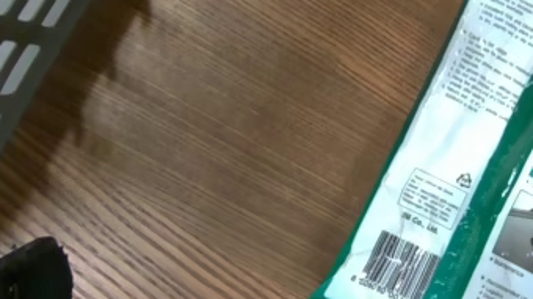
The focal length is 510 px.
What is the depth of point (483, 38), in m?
0.28
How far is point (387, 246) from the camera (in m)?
0.27
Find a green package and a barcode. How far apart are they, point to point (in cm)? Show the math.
Green package: at (452, 288), depth ≈ 27.0 cm
Barcode: at (400, 266), depth ≈ 26.8 cm
Difference across the image ≈ 3.0 cm
Depth difference = 27.0 − 26.8 = 0.2 cm
Straight-line distance = √(difference across the image² + depth difference²) = √(3.0² + 0.2²) = 3.0 cm
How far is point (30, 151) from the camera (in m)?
0.28
